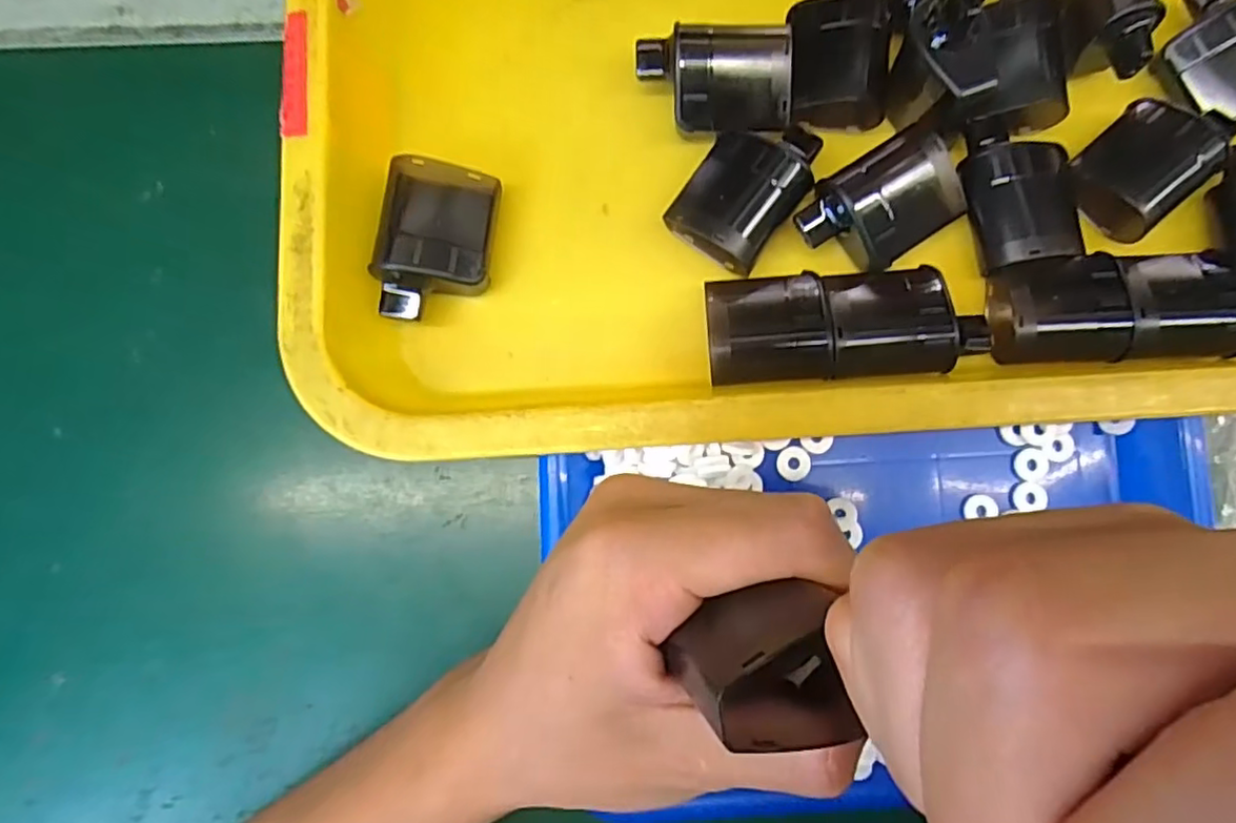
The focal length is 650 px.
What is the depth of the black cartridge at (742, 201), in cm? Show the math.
Edges: (801, 128), (710, 258)
Physical size ~ 5.7 cm
Apparent size = sqrt((801 - 710)**2 + (258 - 128)**2) = 159 px
Depth = focal length * physical size / apparent size = 650 * 5.7 / 159 = 23.3 cm
